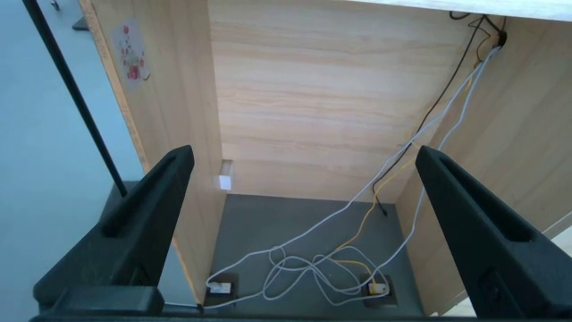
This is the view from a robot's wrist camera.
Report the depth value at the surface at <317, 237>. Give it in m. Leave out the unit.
1.143
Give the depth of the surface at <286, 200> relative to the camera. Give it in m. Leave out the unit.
1.229
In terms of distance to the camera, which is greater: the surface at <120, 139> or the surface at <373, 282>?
surface at <120, 139>
